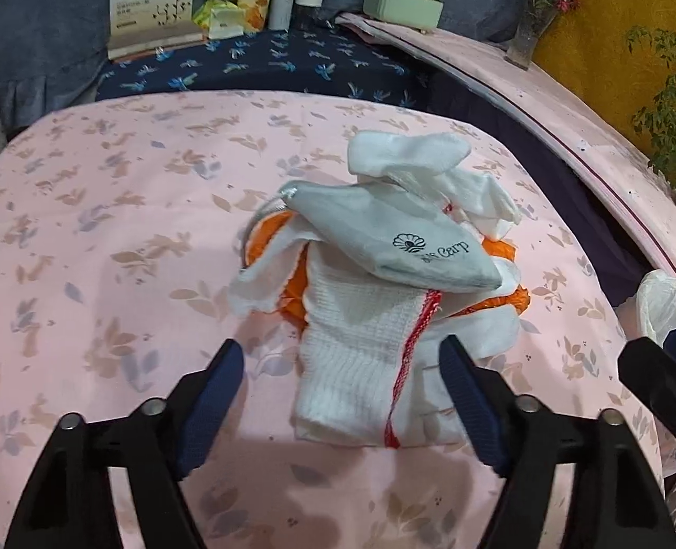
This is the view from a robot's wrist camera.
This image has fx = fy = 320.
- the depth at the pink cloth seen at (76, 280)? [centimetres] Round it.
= 15
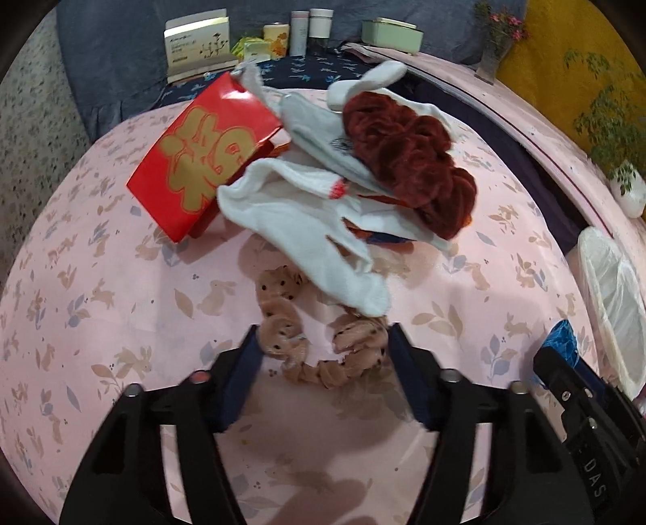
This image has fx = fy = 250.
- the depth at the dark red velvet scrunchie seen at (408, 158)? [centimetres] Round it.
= 9
